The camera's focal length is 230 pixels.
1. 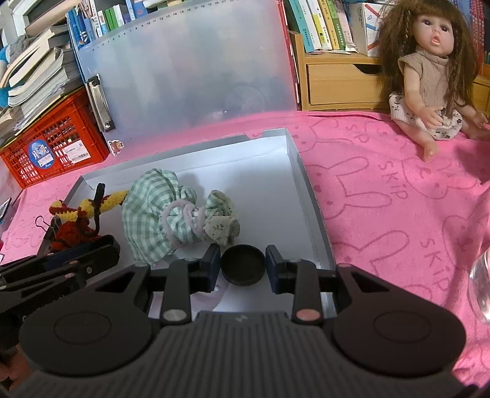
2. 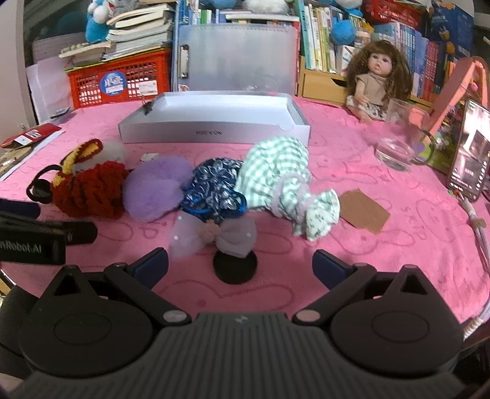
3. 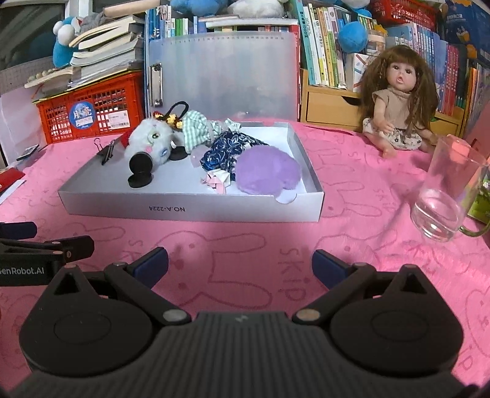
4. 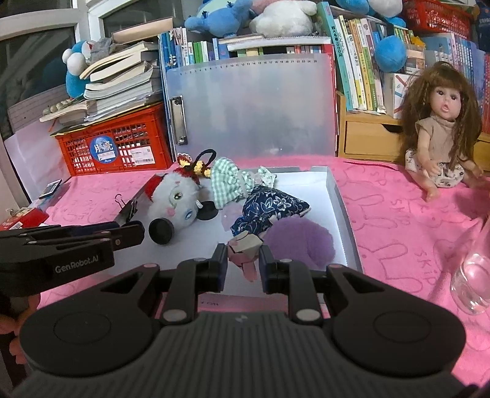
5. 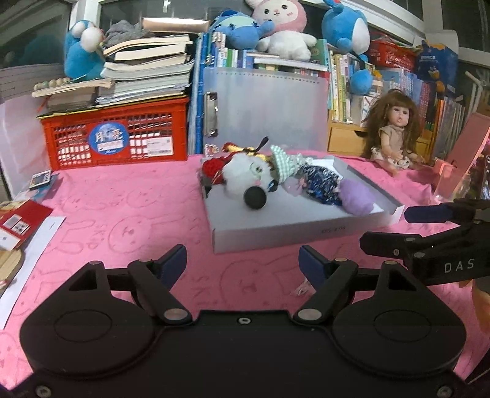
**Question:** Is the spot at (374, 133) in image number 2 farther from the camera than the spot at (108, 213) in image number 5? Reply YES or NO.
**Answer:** YES.

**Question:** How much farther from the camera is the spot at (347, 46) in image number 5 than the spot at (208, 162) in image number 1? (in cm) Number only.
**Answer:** 24.5

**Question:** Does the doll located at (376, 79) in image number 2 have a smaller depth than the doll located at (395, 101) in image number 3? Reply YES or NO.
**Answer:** NO.

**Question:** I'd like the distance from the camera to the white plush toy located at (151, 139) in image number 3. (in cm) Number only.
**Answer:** 30.5

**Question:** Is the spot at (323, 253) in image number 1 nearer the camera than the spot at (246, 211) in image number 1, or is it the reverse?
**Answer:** spot at (323, 253) in image number 1

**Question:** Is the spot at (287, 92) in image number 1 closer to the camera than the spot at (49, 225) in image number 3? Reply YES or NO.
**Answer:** NO.

